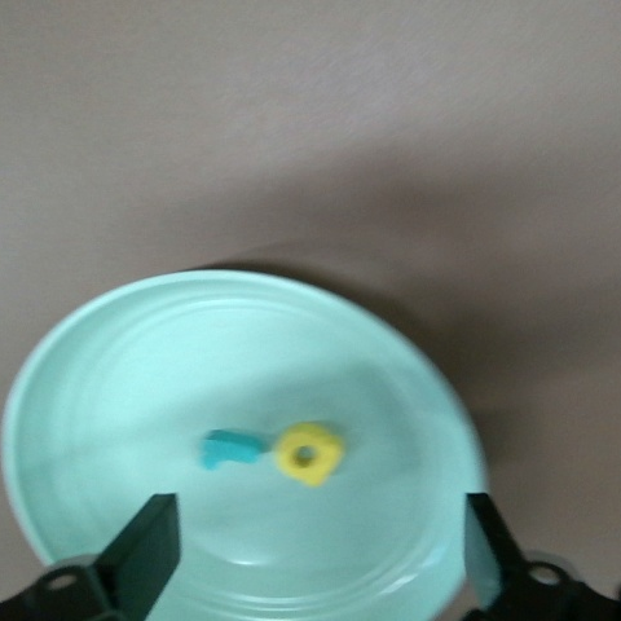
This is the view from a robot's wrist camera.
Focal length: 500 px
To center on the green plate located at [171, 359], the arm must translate left.
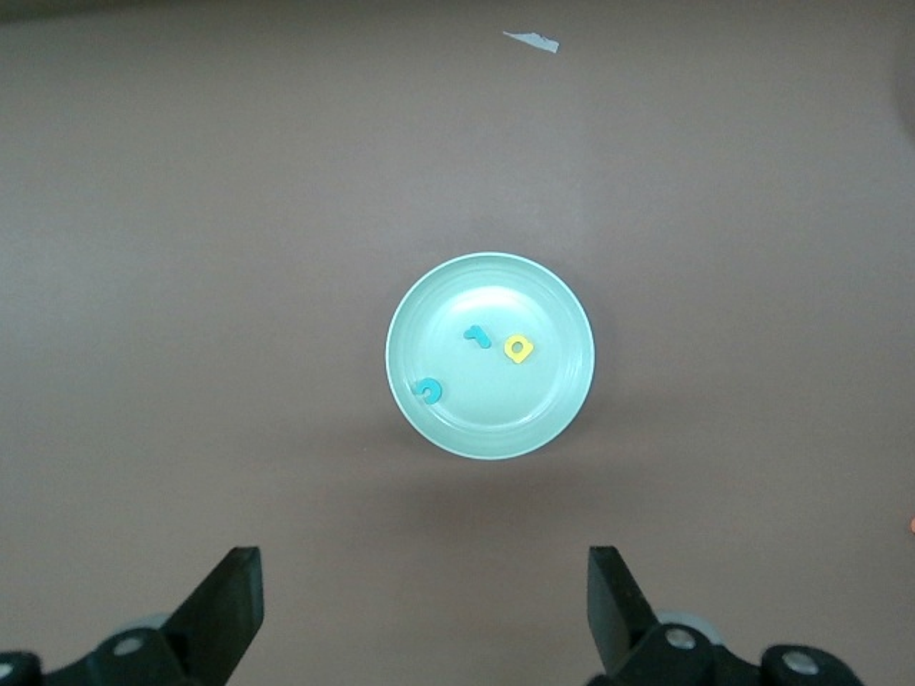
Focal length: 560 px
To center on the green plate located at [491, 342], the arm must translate right.
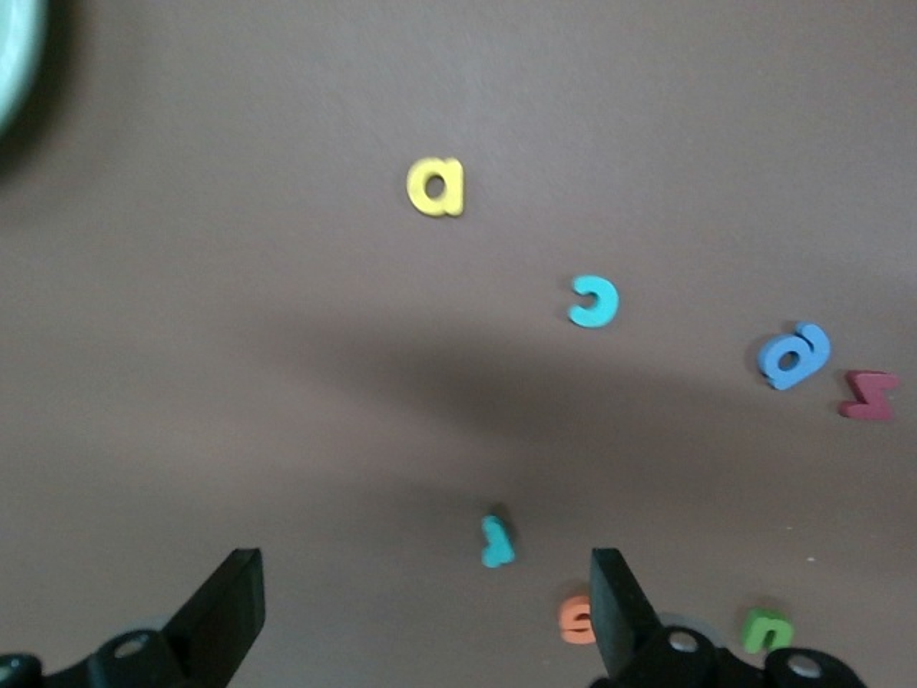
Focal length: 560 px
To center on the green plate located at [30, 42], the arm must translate left.
